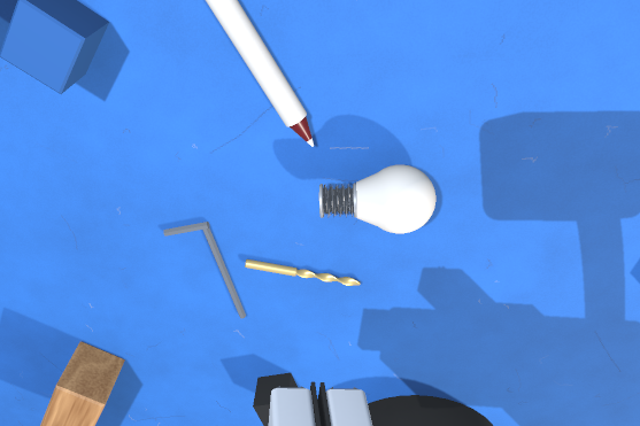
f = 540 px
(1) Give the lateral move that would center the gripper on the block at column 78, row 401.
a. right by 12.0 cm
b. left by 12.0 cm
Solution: b
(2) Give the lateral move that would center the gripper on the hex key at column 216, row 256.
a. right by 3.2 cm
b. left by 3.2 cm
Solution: b
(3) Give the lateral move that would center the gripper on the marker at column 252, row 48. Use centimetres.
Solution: left by 1.2 cm
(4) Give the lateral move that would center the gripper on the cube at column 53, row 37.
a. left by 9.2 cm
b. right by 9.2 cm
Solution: a
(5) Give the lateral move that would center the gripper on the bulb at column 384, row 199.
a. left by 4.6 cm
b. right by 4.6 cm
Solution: b
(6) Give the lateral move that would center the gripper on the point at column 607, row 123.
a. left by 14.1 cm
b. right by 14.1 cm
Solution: b
